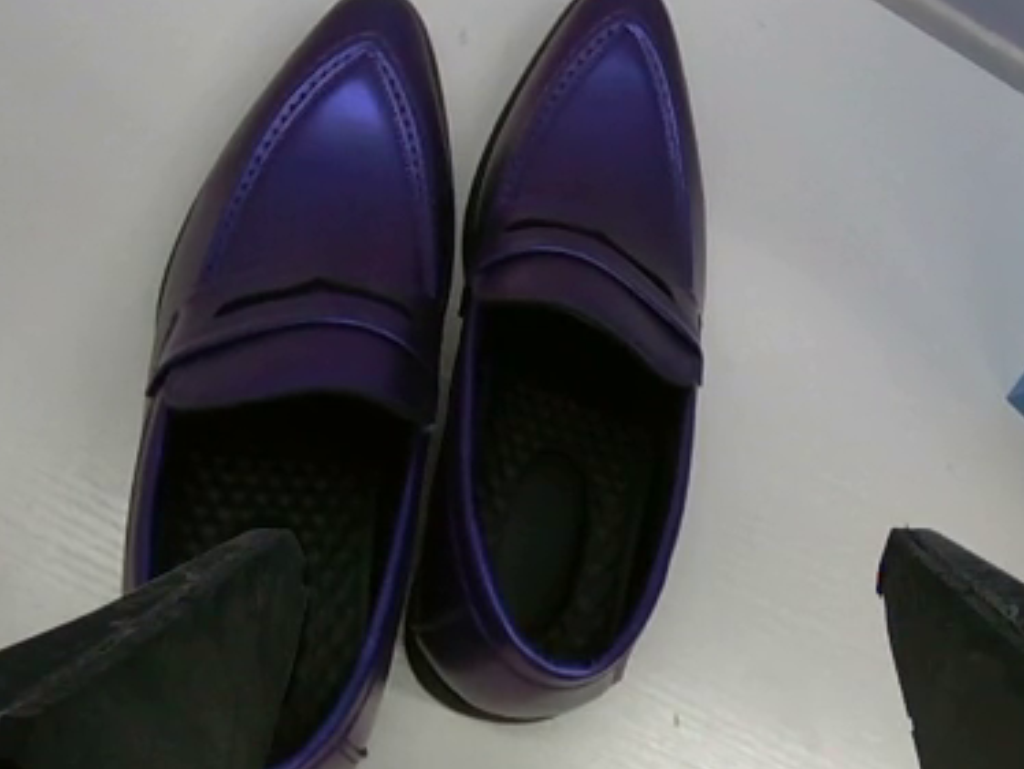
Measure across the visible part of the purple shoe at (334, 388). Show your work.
Real size ≈ 9.0 cm
Endpoints: (151, 363), (435, 403)
Apparent size = √((435 - 151)² + (403 - 363)²) = 287 px
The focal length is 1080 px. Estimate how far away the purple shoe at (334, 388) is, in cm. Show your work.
Distance = focal length · real size / apparent size = 1080 · 9.0 / 287 = 33.9 cm
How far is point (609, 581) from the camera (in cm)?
37.7
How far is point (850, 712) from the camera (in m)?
0.436
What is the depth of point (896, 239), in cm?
49.6
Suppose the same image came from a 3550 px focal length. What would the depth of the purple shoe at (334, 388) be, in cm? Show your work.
Distance = focal length · real size / apparent size = 3550 · 9.0 / 287 = 111.3 cm
